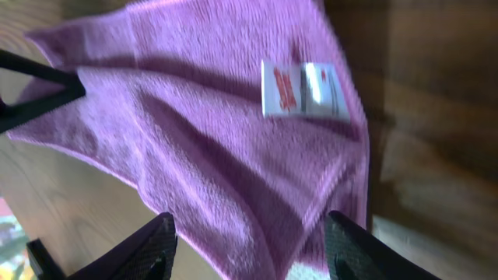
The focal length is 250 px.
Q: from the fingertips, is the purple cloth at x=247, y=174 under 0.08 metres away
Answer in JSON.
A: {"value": true}
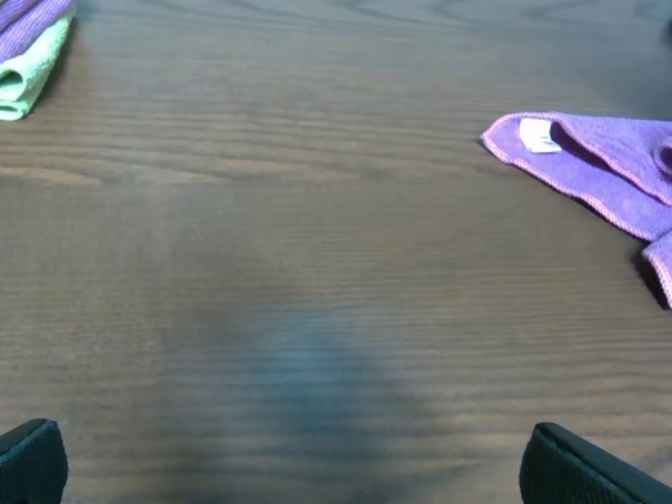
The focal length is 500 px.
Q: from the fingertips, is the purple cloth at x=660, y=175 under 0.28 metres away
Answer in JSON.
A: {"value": false}
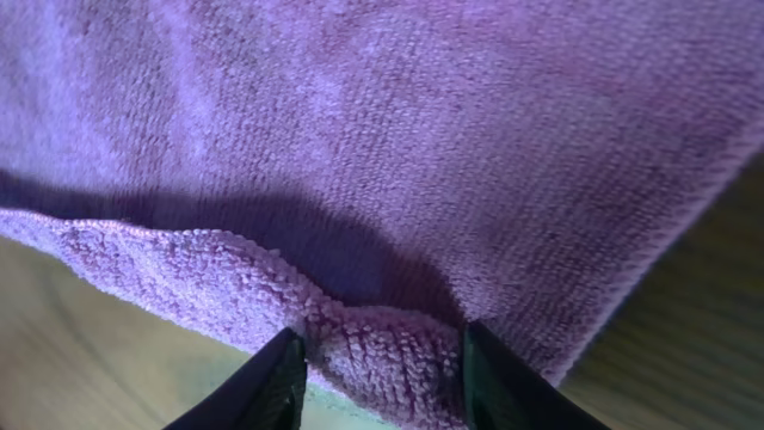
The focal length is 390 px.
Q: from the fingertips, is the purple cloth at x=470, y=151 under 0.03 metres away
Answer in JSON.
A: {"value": false}
